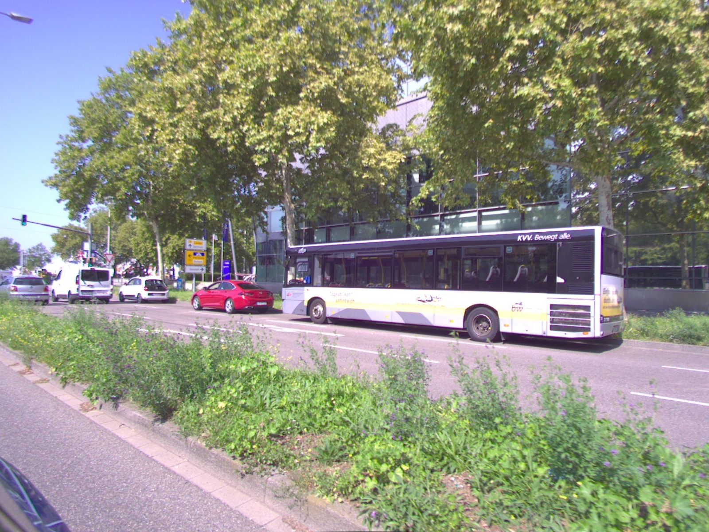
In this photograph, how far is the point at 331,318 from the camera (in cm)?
1453

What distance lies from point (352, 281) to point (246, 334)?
532 cm

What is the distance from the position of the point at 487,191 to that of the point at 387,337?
9302mm

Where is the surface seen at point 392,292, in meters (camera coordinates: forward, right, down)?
(12.73, 1.10, 0.74)

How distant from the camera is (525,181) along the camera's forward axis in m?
18.8

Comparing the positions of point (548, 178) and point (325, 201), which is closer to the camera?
point (548, 178)

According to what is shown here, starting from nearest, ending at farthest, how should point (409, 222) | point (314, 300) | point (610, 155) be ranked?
point (610, 155)
point (314, 300)
point (409, 222)

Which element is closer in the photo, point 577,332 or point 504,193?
point 577,332

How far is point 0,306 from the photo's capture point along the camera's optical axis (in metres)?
15.5

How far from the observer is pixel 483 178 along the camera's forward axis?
1768cm

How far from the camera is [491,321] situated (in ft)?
35.6

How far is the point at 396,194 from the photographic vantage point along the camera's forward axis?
2398cm

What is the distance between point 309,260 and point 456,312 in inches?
239

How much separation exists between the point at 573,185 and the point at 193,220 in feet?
86.6

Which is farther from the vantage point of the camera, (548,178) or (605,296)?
(548,178)

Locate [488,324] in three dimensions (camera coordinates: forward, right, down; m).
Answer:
(10.89, 3.35, 1.41)

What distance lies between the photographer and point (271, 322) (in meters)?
15.7

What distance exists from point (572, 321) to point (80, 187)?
33.8 meters

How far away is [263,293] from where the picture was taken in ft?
61.9

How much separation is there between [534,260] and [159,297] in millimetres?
21986

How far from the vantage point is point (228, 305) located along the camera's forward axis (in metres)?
18.9

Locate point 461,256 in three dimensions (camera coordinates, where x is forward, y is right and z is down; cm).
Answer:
(1359, 331, -29)

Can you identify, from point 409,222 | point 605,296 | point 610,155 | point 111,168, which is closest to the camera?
point 605,296
